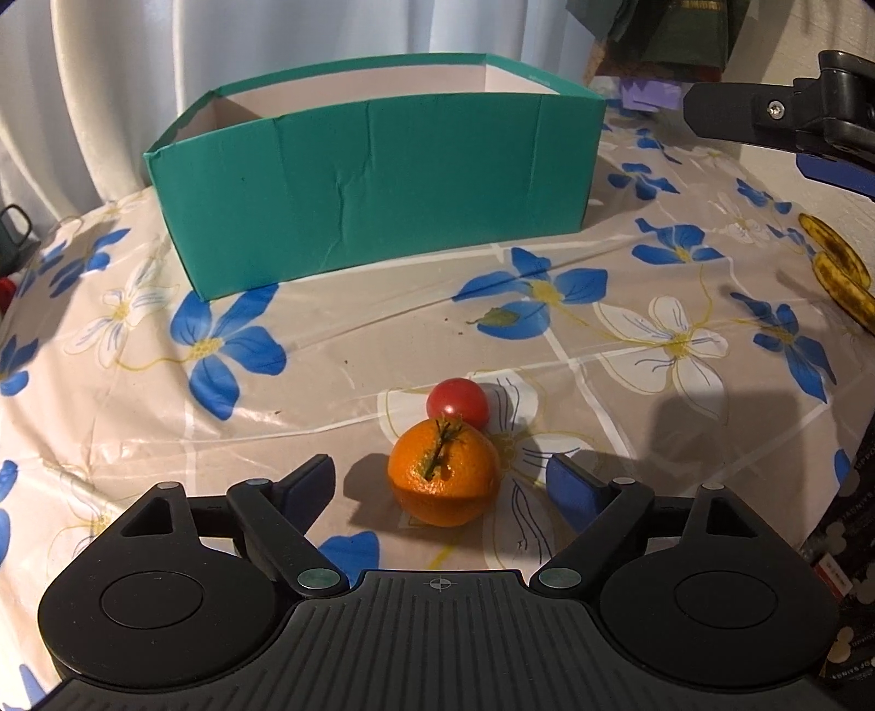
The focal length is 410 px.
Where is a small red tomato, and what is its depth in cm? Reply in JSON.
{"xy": [456, 402], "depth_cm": 16.9}
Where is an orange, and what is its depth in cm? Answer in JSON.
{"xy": [443, 475], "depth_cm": 13.0}
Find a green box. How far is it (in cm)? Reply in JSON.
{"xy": [378, 181], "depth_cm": 21.6}
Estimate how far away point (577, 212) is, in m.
0.277
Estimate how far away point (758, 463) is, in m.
0.165
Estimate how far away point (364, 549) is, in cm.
14.7
